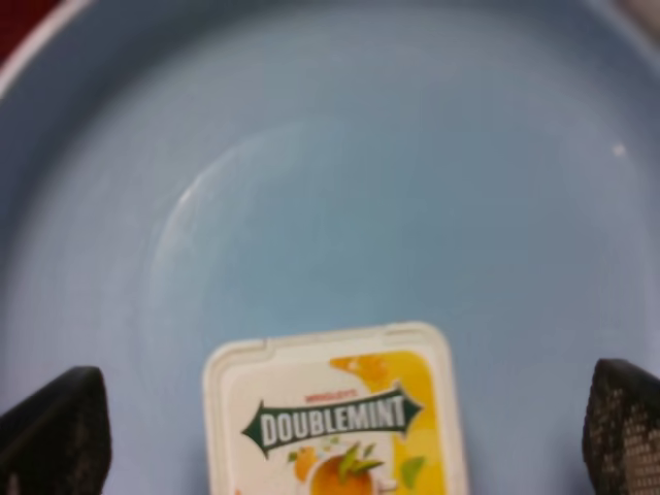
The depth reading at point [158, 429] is 6.9 inches.
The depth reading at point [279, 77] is 7.4 inches.
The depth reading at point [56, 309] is 6.8 inches.
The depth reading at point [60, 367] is 6.8 inches.
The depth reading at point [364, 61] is 7.5 inches.
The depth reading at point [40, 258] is 6.7 inches.
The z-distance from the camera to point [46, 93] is 6.3 inches.
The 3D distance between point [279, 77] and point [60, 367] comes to 4.0 inches.
